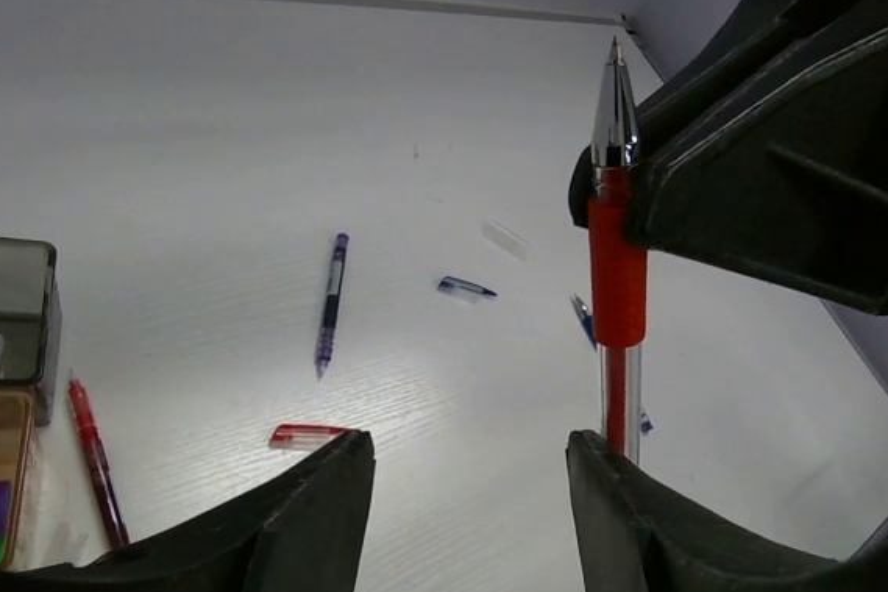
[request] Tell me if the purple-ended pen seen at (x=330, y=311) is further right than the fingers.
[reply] no
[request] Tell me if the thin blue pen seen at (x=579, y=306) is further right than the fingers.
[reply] yes
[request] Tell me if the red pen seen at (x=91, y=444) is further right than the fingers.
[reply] no
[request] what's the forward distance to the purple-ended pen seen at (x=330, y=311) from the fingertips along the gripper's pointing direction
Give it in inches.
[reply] 8.7in
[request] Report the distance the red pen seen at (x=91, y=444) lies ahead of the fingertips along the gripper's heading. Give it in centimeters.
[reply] 9.4cm
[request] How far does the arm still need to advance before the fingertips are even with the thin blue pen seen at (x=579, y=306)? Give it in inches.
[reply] 12.3in
